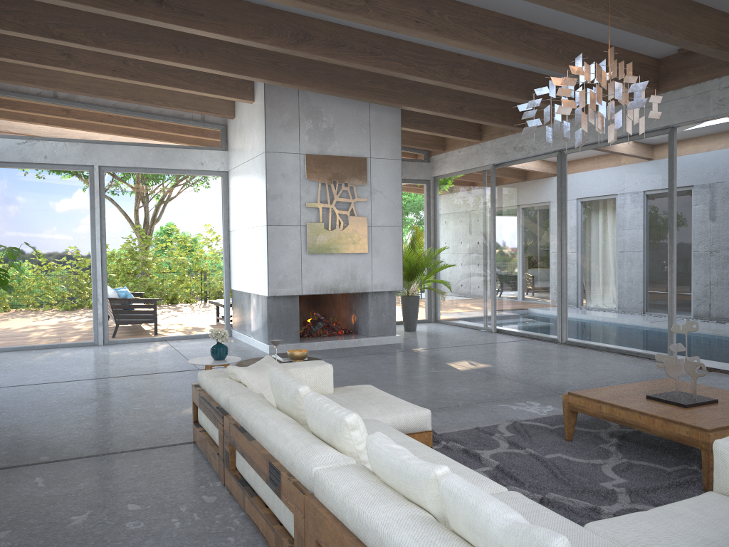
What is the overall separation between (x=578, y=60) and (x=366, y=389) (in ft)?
8.71

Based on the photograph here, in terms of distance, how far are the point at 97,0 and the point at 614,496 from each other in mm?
5809

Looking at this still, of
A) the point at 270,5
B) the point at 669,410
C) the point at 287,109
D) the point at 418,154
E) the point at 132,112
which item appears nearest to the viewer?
the point at 669,410

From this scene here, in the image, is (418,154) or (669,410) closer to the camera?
(669,410)

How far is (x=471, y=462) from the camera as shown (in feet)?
13.0

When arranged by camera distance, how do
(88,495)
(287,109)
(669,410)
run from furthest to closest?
(287,109) > (669,410) > (88,495)

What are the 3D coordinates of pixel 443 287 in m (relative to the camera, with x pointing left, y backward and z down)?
(-1.47, -11.66, 0.26)

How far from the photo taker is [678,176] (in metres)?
11.9

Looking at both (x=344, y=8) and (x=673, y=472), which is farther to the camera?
(x=344, y=8)

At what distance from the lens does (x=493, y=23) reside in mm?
6253

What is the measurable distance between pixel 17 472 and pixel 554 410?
3969 mm

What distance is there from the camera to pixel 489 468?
3844mm

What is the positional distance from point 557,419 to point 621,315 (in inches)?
143

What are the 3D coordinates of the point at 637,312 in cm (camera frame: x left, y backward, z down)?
(-338, -783, 48)

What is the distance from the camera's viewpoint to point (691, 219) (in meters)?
11.8

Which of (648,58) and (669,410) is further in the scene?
(648,58)

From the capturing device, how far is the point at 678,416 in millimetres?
3696

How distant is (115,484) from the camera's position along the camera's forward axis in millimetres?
3682

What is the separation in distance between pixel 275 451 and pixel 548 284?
7.17 m

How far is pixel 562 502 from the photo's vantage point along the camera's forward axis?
3253mm

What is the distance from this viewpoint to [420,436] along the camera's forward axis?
419 centimetres

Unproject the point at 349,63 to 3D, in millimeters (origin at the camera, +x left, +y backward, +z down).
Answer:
(159, -6888, -2295)

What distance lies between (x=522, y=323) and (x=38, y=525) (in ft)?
25.7
